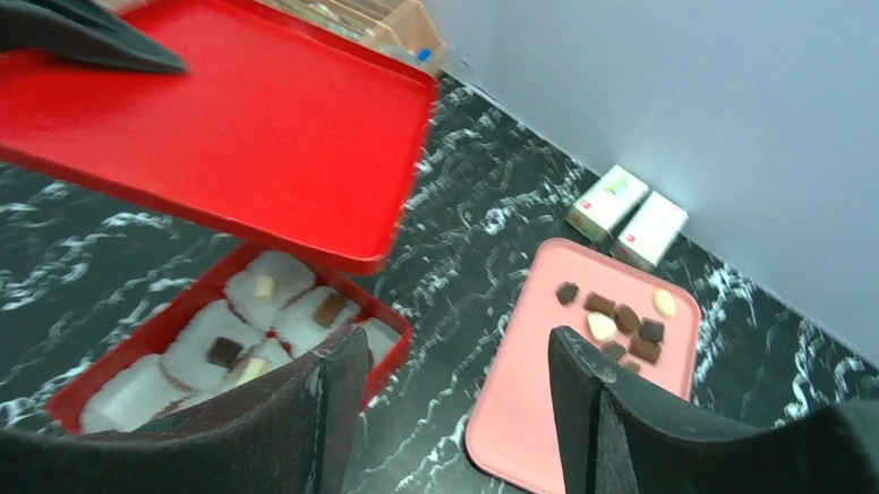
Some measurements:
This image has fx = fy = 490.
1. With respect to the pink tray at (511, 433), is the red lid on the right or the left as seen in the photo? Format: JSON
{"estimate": "left"}
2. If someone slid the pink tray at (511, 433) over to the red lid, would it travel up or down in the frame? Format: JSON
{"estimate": "up"}
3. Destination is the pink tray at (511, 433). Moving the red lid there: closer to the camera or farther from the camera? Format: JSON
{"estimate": "farther"}
